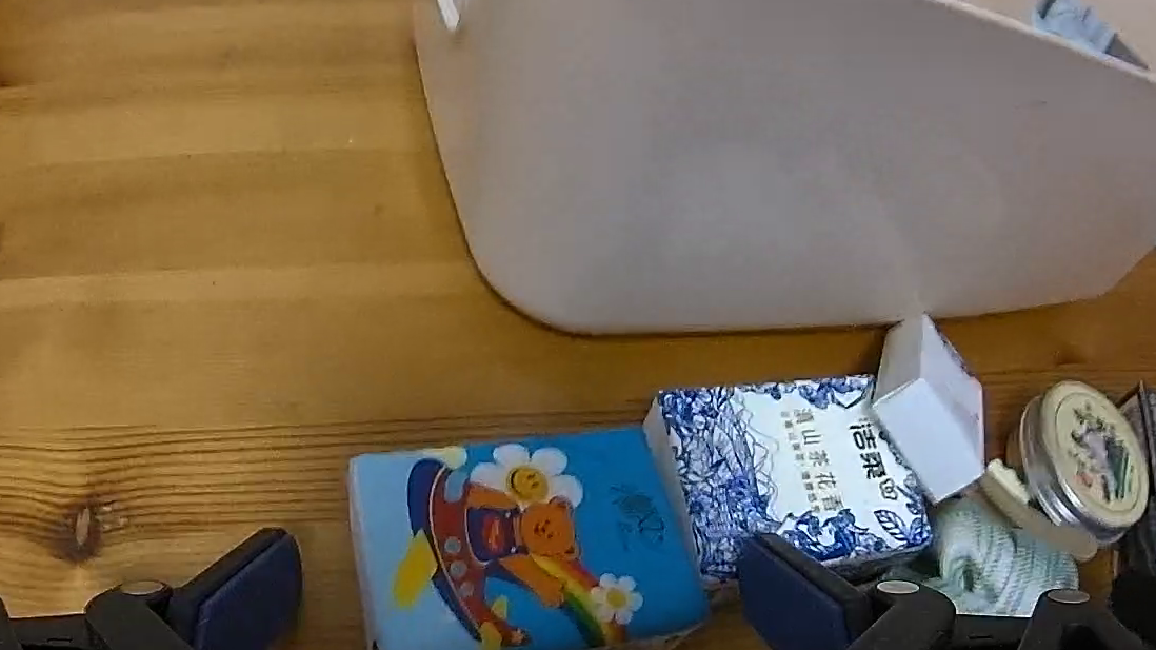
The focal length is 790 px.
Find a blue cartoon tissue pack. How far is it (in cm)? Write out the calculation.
Position in the image: (538, 557)
Opposite edges: (359, 581), (683, 536)
Span in pixels = sqrt((683 - 359)^2 + (581 - 536)^2) = 327 px
True span: about 6.3 cm
Depth = focal length * true span / span in pixels = 790 * 6.3 / 327 = 15.2 cm
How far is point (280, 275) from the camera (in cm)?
20.4
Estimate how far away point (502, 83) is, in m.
0.154
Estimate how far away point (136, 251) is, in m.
0.199
